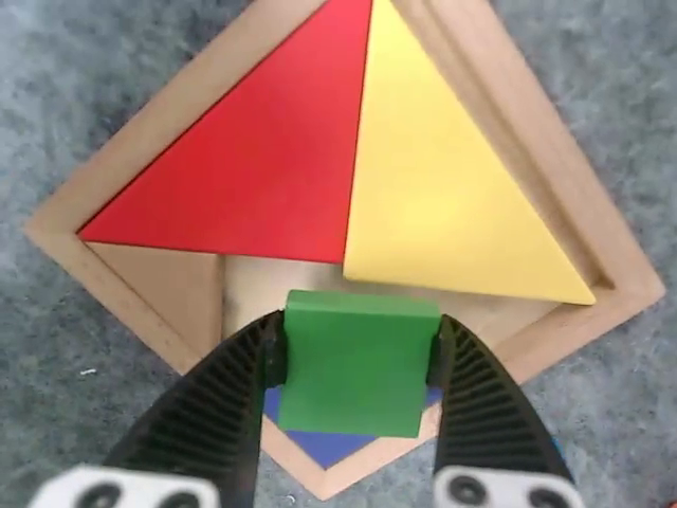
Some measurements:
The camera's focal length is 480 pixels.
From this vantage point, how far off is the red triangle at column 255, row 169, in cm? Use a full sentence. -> The z-distance from the camera to the red triangle at column 255, row 169 is 11.7 cm.
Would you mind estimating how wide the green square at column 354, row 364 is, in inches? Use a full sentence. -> The true width of the green square at column 354, row 364 is 1.3 in.
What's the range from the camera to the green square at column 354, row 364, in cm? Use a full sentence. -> The estimated depth of the green square at column 354, row 364 from the camera is 11.4 cm.
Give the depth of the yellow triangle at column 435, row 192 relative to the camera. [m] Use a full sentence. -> The camera is separated from the yellow triangle at column 435, row 192 by 0.120 m.
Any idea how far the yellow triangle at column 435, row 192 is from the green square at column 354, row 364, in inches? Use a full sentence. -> Taking depth into account, the yellow triangle at column 435, row 192 and the green square at column 354, row 364 are 1.9 in apart.
